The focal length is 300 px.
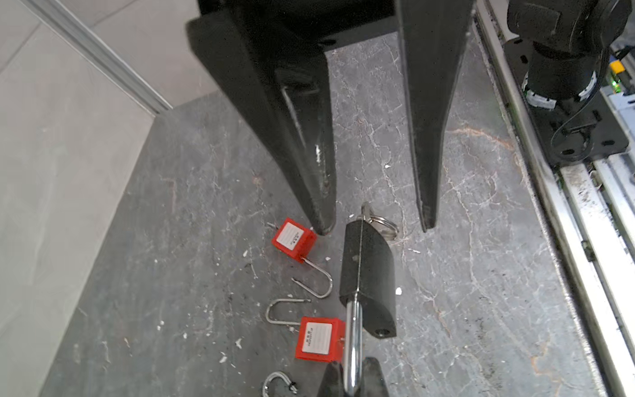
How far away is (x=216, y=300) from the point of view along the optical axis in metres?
0.42

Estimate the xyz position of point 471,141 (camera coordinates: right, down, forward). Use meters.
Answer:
(0.192, -0.066, 0.358)

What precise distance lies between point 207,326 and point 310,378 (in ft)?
0.55

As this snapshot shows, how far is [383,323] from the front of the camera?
105mm

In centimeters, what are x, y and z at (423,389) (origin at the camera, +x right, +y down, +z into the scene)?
(9.7, 16.2, 25.9)

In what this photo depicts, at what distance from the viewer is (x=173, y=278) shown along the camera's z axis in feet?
1.58

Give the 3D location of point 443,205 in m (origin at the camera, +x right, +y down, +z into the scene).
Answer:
(0.146, 0.007, 0.336)

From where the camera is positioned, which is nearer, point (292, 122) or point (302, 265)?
point (292, 122)

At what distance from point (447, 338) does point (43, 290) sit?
24.57 inches

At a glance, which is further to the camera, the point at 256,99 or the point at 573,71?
the point at 573,71

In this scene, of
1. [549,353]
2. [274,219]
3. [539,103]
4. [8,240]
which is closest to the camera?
[549,353]

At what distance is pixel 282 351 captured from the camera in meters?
0.34

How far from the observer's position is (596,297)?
23.0 centimetres

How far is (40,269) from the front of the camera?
0.55 m

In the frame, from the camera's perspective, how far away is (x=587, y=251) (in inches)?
9.93

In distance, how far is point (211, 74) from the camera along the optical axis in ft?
0.33

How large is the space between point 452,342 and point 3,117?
73.2 centimetres

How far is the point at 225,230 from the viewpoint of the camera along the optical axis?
19.00 inches

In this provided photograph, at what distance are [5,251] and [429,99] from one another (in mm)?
674

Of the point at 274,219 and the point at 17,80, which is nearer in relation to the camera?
the point at 274,219

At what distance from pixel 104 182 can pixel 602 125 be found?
813 millimetres

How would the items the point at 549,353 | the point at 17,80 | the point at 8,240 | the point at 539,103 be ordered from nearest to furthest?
the point at 549,353 → the point at 539,103 → the point at 8,240 → the point at 17,80

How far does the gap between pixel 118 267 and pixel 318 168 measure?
56.0 centimetres
